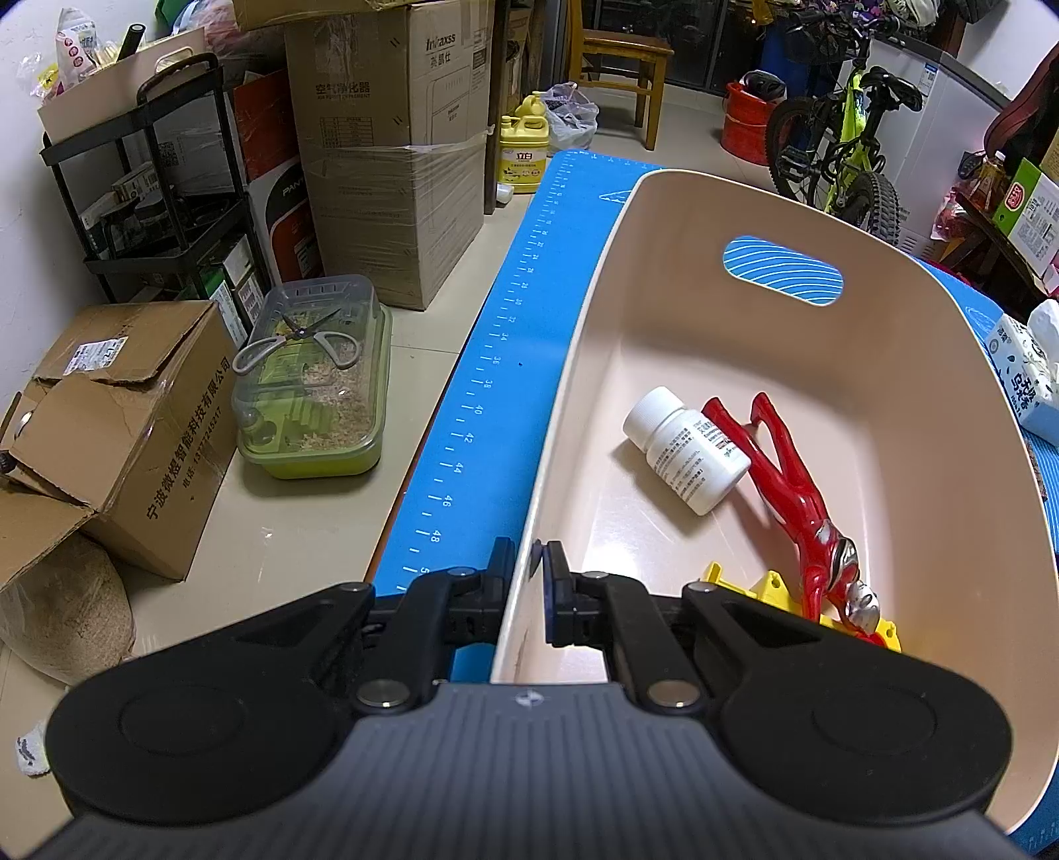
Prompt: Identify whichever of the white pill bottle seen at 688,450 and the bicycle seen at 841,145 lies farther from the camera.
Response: The bicycle.

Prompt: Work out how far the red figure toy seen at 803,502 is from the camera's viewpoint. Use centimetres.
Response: 20.8 cm.

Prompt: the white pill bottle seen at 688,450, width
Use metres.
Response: 0.037 m.

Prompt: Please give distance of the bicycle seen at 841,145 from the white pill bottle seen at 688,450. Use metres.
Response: 1.007 m.

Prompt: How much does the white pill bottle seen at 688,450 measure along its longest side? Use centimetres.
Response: 6.1 cm.

